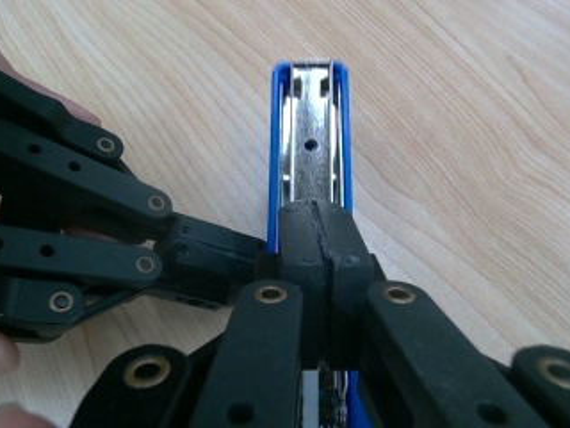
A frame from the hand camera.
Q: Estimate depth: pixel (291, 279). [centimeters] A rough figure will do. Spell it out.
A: Nine centimetres.
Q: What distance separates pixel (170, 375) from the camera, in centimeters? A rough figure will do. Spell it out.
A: Six centimetres.
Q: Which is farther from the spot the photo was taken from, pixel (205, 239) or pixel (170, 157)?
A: Pixel (170, 157).
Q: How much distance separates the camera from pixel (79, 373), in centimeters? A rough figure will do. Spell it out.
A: Fourteen centimetres.
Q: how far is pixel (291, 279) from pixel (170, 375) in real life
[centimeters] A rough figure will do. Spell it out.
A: Three centimetres.
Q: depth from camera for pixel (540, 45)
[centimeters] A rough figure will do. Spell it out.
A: Twenty centimetres.
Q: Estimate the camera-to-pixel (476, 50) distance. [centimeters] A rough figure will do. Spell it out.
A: Twenty centimetres.
